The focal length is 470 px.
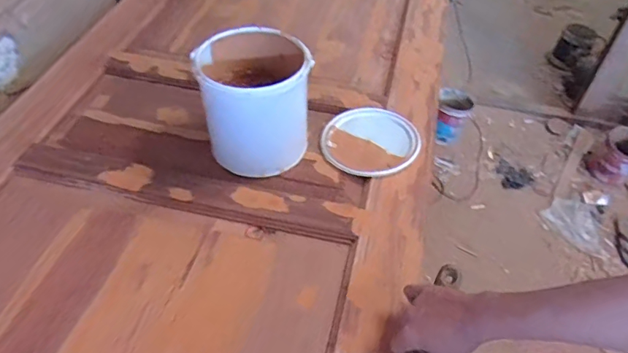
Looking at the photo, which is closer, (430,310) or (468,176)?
(430,310)

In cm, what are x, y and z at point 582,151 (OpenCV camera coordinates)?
(127.8, -12.0, 225.6)

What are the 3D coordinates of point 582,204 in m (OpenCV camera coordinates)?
(1.150, 0.120, 2.030)

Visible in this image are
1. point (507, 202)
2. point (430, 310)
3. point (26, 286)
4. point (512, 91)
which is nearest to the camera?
point (430, 310)

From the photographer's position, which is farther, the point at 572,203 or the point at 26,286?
the point at 572,203

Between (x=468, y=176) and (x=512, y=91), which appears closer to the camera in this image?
(x=468, y=176)

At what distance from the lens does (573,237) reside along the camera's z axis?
1908mm

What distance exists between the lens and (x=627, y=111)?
2289 millimetres

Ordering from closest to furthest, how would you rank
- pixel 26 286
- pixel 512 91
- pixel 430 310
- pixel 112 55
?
pixel 430 310
pixel 26 286
pixel 112 55
pixel 512 91

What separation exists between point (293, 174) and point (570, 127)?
79.59 inches

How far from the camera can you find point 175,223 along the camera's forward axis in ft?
2.499

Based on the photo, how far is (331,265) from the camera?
71.2 cm

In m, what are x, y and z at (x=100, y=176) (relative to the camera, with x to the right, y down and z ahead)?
(-0.370, 0.001, 0.821)

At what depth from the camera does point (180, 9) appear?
1.282m

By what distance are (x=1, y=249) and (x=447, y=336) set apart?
0.693 meters

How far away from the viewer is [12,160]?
842 millimetres

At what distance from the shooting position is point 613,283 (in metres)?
0.450

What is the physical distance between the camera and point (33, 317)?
66.2 cm

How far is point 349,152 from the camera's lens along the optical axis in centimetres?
86.5

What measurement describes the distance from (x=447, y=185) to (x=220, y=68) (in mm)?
1427

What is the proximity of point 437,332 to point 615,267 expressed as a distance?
1.644 meters

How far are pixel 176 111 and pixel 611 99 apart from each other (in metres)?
2.168

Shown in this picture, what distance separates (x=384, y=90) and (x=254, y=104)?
0.387 meters
